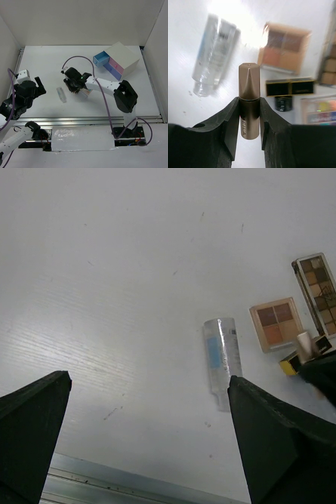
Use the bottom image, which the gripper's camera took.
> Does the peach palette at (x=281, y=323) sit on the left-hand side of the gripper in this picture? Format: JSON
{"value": false}
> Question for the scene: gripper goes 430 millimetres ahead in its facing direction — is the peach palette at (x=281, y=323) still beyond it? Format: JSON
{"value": false}
